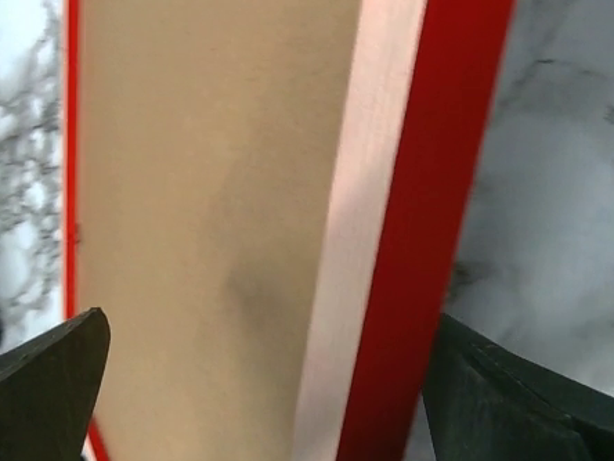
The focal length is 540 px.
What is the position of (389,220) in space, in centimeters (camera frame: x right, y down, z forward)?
(1.4, -0.2, 9.2)

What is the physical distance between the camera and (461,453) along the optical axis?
0.12 m

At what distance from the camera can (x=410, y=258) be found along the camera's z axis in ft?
0.32

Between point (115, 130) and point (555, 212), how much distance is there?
8.53 inches

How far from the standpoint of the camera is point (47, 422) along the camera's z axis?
0.11m

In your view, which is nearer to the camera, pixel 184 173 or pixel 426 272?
pixel 426 272

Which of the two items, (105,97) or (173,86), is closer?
(173,86)

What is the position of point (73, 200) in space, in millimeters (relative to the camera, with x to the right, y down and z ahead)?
(-163, -21, 373)

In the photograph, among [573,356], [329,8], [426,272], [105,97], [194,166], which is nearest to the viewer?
[426,272]

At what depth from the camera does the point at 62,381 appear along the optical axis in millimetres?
119

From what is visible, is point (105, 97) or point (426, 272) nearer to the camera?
point (426, 272)

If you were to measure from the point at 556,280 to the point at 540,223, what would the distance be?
24mm

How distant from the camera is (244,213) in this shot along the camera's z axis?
16.9 centimetres

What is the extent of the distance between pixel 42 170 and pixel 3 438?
369 millimetres

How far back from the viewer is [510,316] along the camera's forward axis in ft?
0.77

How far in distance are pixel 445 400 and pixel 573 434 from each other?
6.0 centimetres

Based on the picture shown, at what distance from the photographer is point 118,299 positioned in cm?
29.3

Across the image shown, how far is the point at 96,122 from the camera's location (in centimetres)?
32.3

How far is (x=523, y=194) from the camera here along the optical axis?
22.6cm

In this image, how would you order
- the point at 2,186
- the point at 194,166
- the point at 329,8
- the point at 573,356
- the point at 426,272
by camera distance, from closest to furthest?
the point at 426,272, the point at 329,8, the point at 194,166, the point at 573,356, the point at 2,186

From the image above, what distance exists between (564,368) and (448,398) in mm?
120

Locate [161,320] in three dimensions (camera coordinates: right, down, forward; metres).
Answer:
(-0.065, 0.040, 0.237)

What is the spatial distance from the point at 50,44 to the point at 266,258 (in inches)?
12.67
